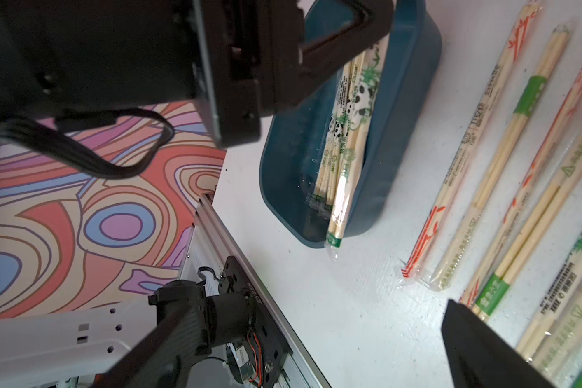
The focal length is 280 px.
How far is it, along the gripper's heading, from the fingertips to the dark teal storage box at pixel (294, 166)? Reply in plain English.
Depth-wise, along the approach, the dark teal storage box at pixel (294, 166) lies in front of the fingers by 28.0 centimeters.
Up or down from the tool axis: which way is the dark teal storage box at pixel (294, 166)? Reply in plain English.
In the end effector's frame, pointing straight at the dark teal storage box at pixel (294, 166) requires the gripper to move down.
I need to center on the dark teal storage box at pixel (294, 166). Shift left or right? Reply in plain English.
Relative to my fingers, the dark teal storage box at pixel (294, 166) is on my left.
